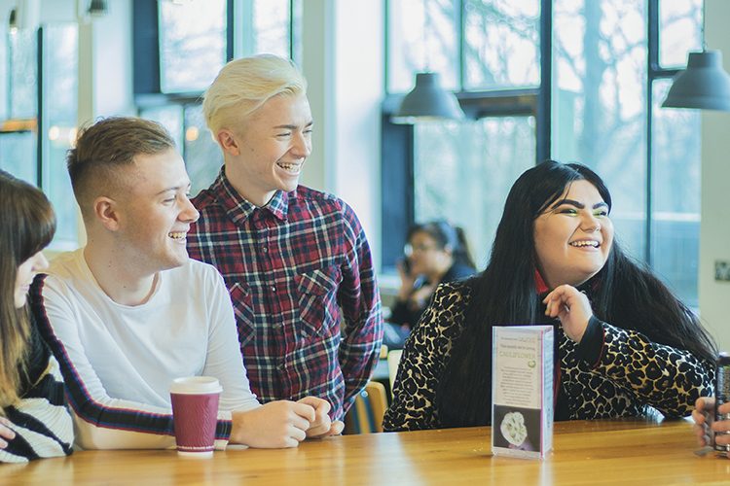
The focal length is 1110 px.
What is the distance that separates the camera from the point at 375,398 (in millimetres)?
4098

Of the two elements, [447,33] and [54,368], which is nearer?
[54,368]

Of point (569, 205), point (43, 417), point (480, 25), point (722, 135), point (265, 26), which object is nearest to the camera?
point (43, 417)

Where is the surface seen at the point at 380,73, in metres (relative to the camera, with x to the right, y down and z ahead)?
(0.11, -1.27, 8.33)

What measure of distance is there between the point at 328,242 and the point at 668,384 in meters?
0.99

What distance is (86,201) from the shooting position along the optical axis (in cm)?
240

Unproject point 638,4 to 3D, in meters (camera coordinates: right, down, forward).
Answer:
(1.62, -1.42, 6.60)

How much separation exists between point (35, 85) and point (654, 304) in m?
10.7

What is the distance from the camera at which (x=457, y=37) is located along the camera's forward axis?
7832 millimetres

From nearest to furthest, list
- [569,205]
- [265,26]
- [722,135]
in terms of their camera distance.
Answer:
[569,205], [722,135], [265,26]

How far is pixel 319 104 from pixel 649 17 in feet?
8.33

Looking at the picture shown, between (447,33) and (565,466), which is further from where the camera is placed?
(447,33)

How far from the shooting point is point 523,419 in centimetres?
214

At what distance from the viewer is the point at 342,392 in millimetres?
3100

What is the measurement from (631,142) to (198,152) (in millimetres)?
4517

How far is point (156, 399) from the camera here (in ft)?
7.65

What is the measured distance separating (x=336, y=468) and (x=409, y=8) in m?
6.54

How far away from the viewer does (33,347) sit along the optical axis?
2.10 metres

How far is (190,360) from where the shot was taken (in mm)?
2410

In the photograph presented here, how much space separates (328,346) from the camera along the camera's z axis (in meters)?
3.01

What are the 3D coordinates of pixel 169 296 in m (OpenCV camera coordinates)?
(-0.43, 0.12, 2.44)

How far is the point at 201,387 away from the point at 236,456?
171 mm

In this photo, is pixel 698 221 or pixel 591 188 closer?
pixel 591 188
